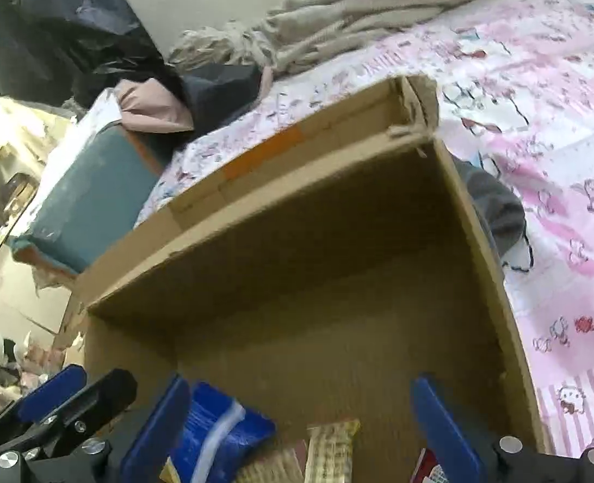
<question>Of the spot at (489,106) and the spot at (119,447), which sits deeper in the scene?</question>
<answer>The spot at (489,106).</answer>
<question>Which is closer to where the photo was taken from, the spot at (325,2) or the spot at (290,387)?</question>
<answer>The spot at (290,387).</answer>
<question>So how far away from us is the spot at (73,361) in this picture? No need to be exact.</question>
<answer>1694 millimetres.</answer>
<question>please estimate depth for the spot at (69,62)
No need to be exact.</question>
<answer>831 millimetres.</answer>
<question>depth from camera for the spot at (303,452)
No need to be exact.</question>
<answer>201 millimetres.</answer>
